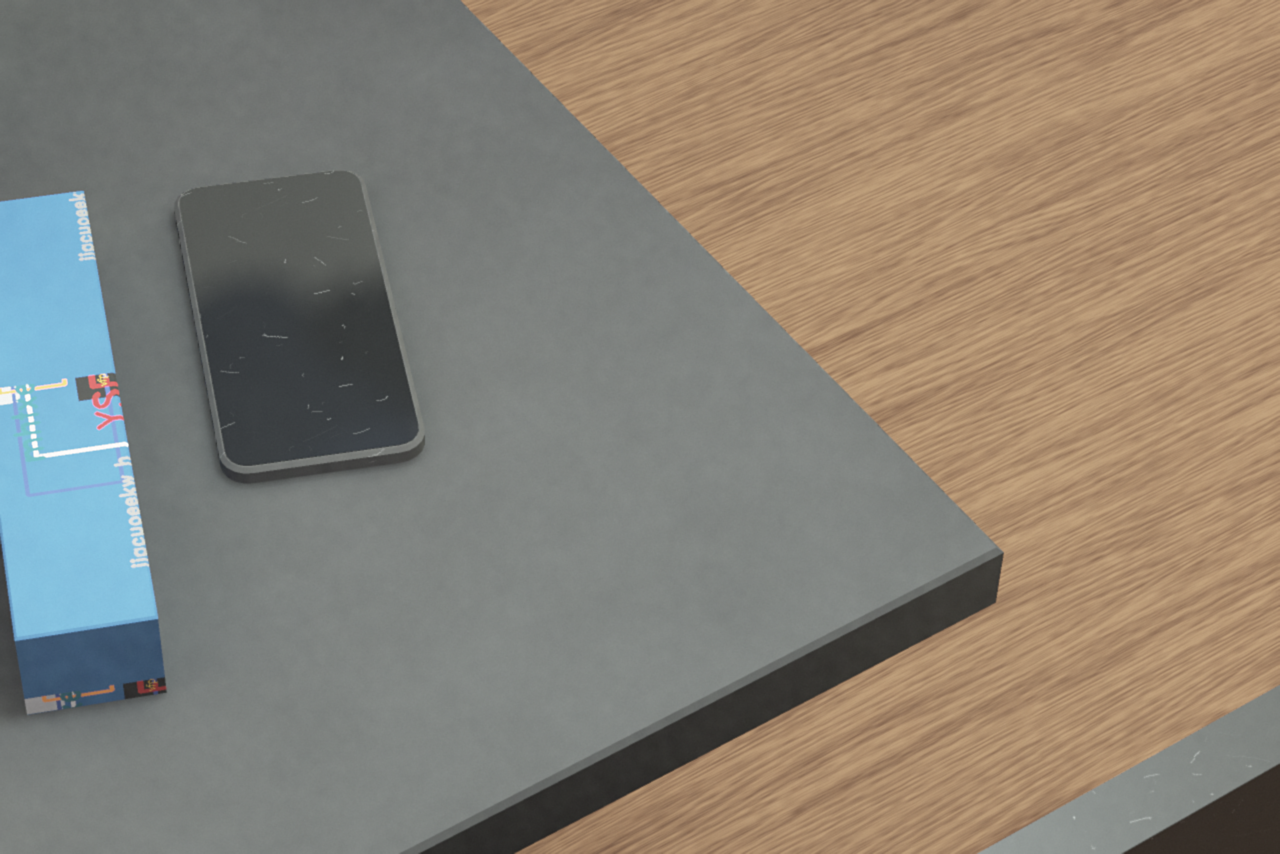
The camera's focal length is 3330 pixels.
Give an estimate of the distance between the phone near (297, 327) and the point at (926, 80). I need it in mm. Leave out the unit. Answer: 1362
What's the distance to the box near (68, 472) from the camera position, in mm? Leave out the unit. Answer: 1084
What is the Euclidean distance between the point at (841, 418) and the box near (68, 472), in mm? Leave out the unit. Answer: 269
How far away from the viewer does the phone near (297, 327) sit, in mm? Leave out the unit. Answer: 1176
